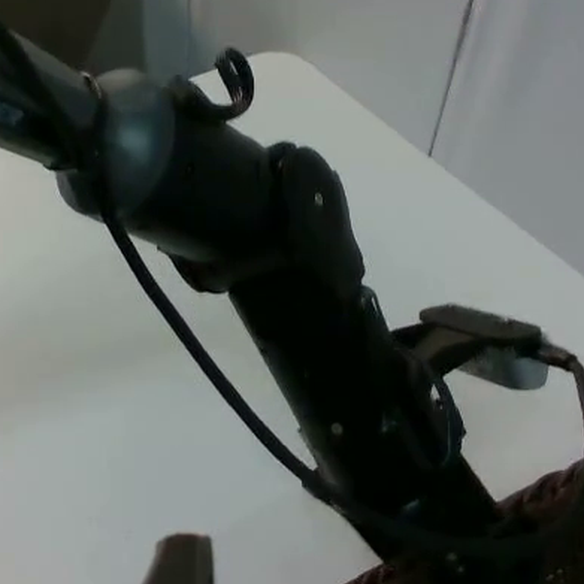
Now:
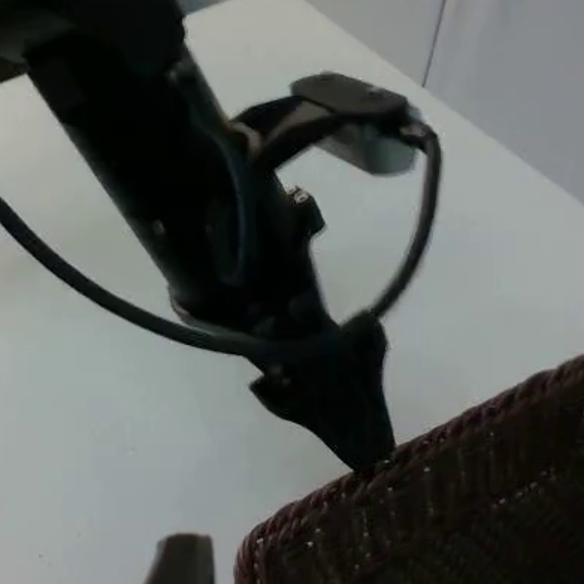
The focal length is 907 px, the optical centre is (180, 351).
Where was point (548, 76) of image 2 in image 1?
[558, 156]
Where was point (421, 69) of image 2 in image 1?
[428, 139]
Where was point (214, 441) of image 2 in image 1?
[210, 532]
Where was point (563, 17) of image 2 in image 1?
[574, 98]
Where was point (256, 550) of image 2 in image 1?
out of view
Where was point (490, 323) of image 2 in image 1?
[497, 409]
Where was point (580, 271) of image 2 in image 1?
out of view
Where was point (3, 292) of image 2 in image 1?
out of view
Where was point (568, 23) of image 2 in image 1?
[578, 104]
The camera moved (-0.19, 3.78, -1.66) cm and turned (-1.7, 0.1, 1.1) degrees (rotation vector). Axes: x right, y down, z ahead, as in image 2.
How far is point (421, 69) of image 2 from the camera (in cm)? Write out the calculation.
Same point in image 1: (428, 139)
Lens distortion: small
Without the rotation = (428, 139) rotated by (1.7, -0.1, -1.1) degrees = (424, 106)
Disparity in y = 106 - 69 = 37 px
Pixels from centre = 106 - 351 = -245 px
Depth = (focal length · move down - pixels from centre · move ahead) / disparity = (907 · 3.78 - (-245) · (-1.66)) / 37 = (3428.46 - 406.7) / 37 = 3021.76 / 37 = 81.7 cm
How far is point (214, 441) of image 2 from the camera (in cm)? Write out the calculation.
Same point in image 1: (210, 532)
Lens distortion: small
Without the rotation = (210, 532) rotated by (1.7, -0.1, -1.1) degrees = (211, 504)
Disparity in y = 504 - 441 = 63 px
Pixels from centre = 504 - 351 = 153 px
Depth = (focal length · move down - pixels from centre · move ahead) / disparity = (907 · 3.78 - 153 · (-1.66)) / 63 = (3428.46 - (-253.98)) / 63 = 3682.44 / 63 = 58.5 cm
